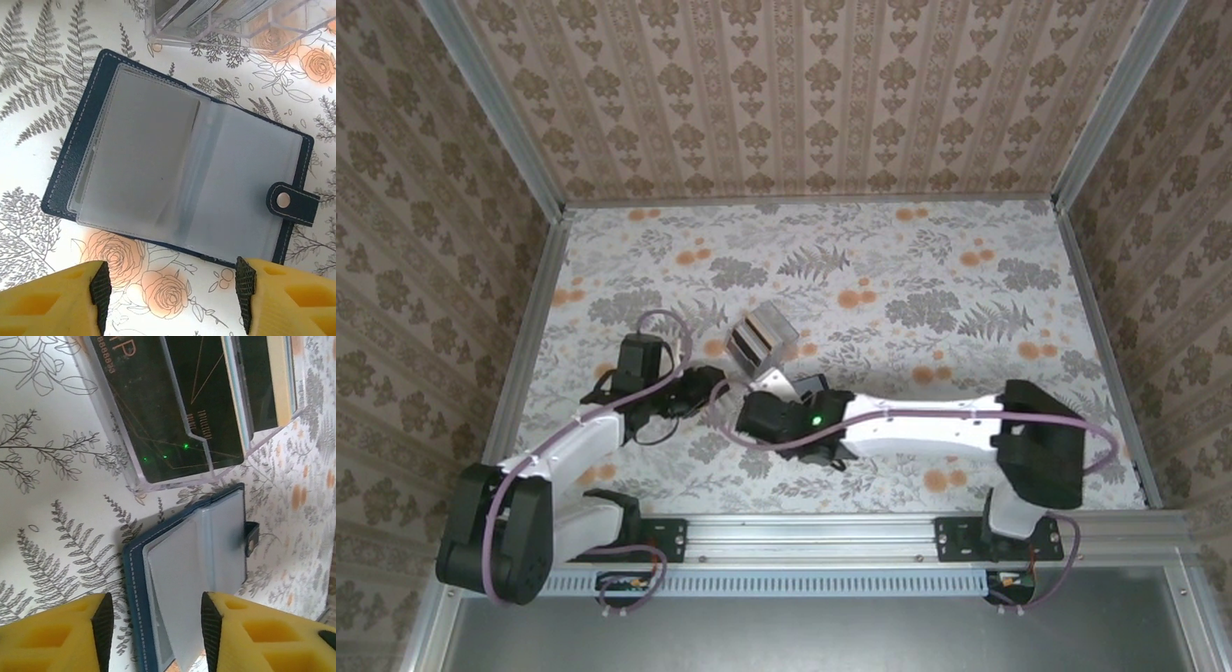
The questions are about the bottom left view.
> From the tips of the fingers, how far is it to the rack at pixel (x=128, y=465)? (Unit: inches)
3.3 in.
